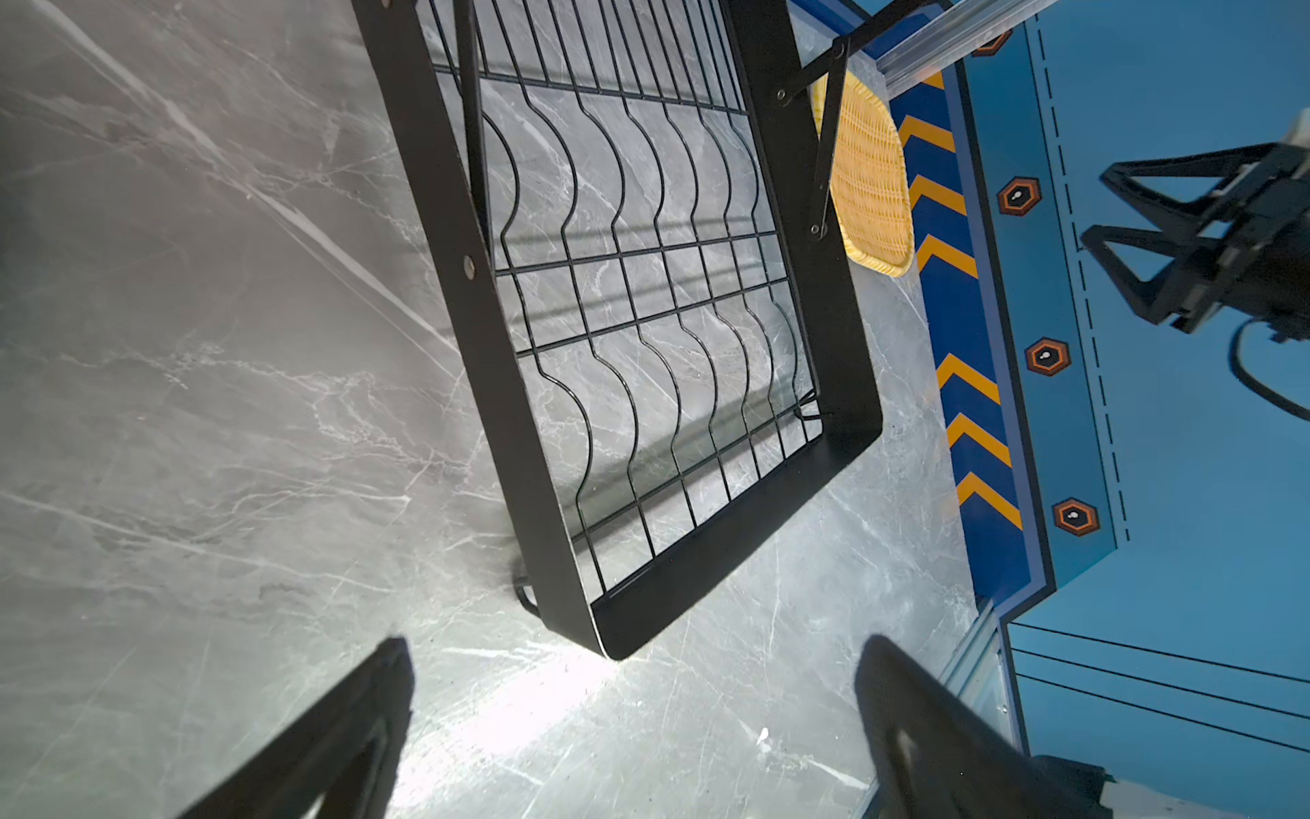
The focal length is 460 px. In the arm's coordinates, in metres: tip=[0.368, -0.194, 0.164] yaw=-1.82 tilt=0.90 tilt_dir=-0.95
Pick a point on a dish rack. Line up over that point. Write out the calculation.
Dish rack: at (657, 325)
Where the gripper would land: (436, 568)
Error right in the picture ~ 0.126 m
Error up in the picture ~ 0.132 m
Picture right, in the arm's axes = (cos(yaw), sin(yaw)) = (cos(-1.82), sin(-1.82)) = (-0.247, -0.969)
Picture up, in the arm's axes = (-sin(yaw), cos(yaw)) = (0.969, -0.247)
Move = error right * picture right + error up * picture up = 0.126 * (-0.247, -0.969) + 0.132 * (0.969, -0.247) = (0.097, -0.155) m
Target = tip + move = (0.368, -0.194) + (0.097, -0.155) = (0.465, -0.349) m
Length of the move = sqrt(0.097**2 + (-0.155)**2) = 0.183 m
Already lined up (within 0.02 m)? 0.183 >= 0.02, so no
